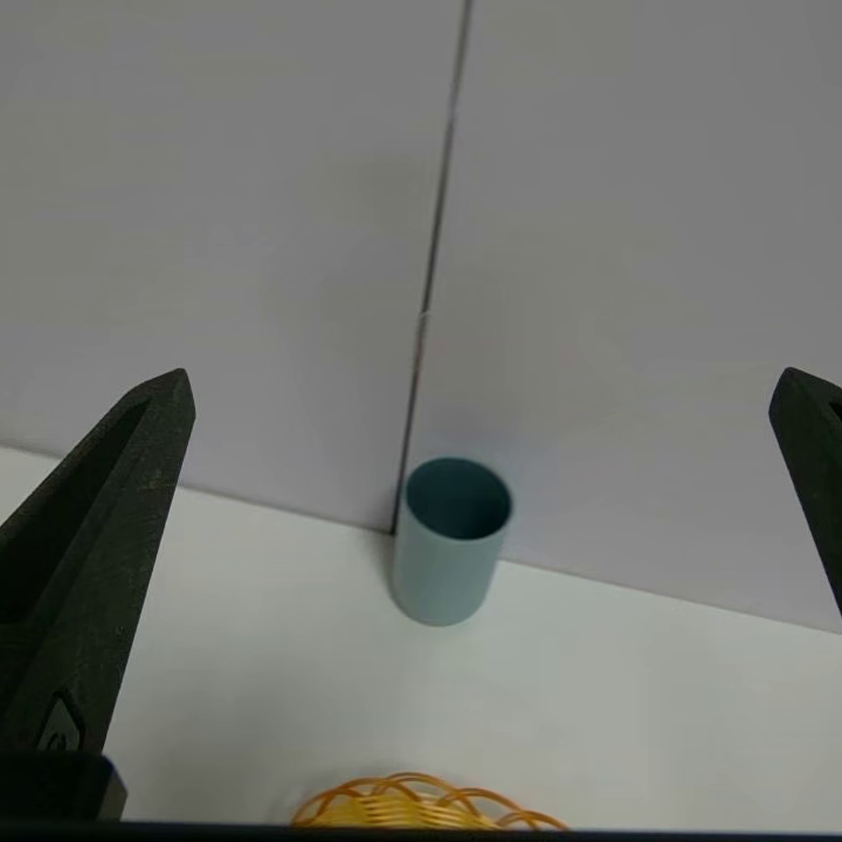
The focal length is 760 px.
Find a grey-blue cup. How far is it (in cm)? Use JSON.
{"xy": [457, 498], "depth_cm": 51.9}
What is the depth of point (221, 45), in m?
0.37
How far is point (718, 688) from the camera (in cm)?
51.9
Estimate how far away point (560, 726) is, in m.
0.49
